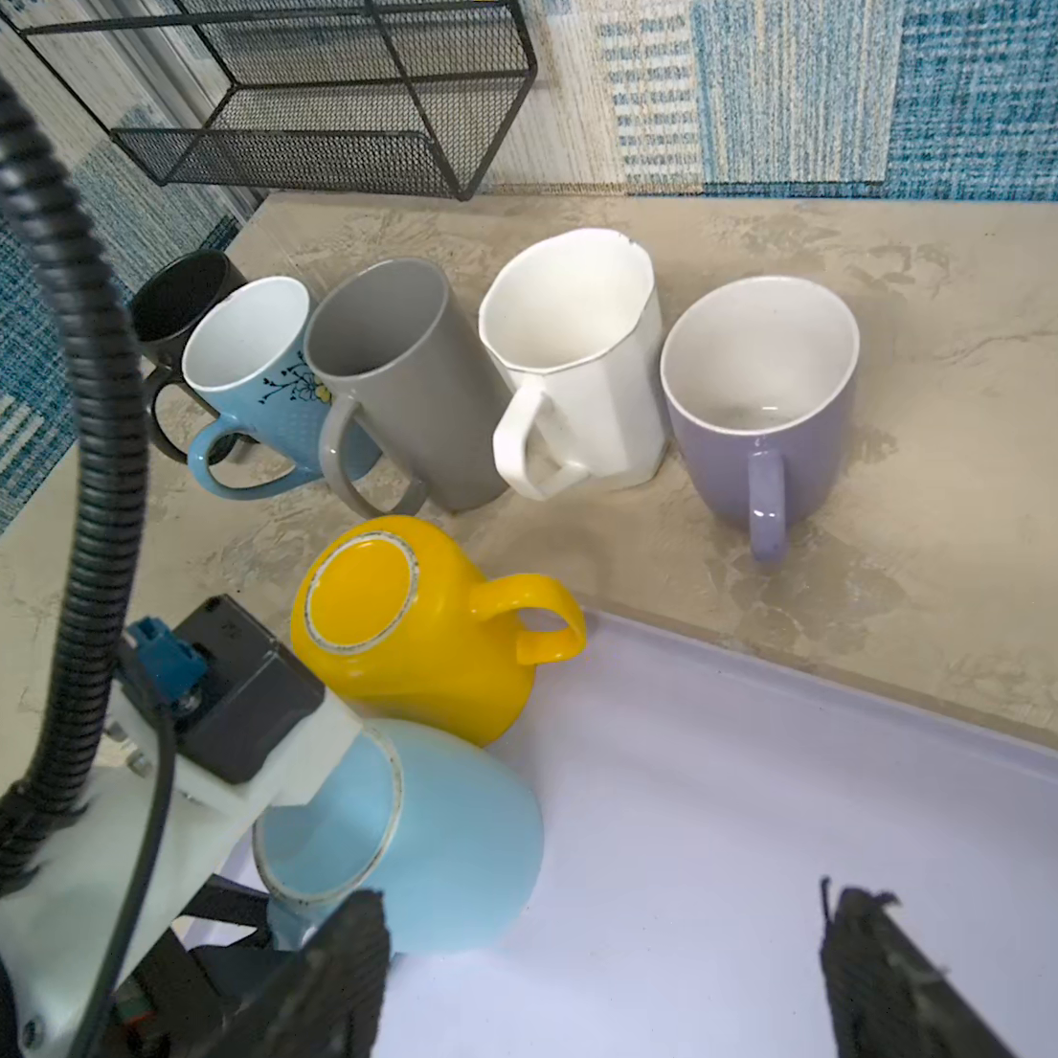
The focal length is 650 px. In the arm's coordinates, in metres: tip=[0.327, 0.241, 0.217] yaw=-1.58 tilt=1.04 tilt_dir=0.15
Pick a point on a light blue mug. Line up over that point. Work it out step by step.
Light blue mug: at (433, 836)
Going straight down, the gripper lands at: (728, 968)
Error right in the image ≈ -0.091 m
Error up in the image ≈ 0.037 m
Image right, in the arm's axes = (cos(yaw), sin(yaw)) = (cos(-1.58), sin(-1.58)) = (-0.009, -1.000)
Image up, in the arm's axes = (-sin(yaw), cos(yaw)) = (1.000, -0.009)
Move = error right × image right + error up × image up = -0.091 × (-0.009, -1.000) + 0.037 × (1.000, -0.009) = (0.038, 0.091) m
Target = tip + move = (0.327, 0.241) + (0.038, 0.091) = (0.365, 0.332) m
Distance to move = √(0.038² + 0.091²) = 0.099 m
Lined up before moving (within 0.02 m)? 0.099 ≥ 0.02, so no
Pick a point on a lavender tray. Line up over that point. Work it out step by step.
Lavender tray: at (891, 796)
Going straight down, the gripper lands at: (728, 968)
Error right in the image ≈ 0.074 m
Error up in the image ≈ 0.058 m
Image right, in the arm's axes = (cos(yaw), sin(yaw)) = (cos(-1.58), sin(-1.58)) = (-0.009, -1.000)
Image up, in the arm's axes = (-sin(yaw), cos(yaw)) = (1.000, -0.009)
Move = error right × image right + error up × image up = 0.074 × (-0.009, -1.000) + 0.058 × (1.000, -0.009) = (0.057, -0.075) m
Target = tip + move = (0.327, 0.241) + (0.057, -0.075) = (0.384, 0.166) m
Distance to move = √(0.057² + (-0.075)²) = 0.094 m
Lined up before moving (within 0.02 m)? 0.094 ≥ 0.02, so no
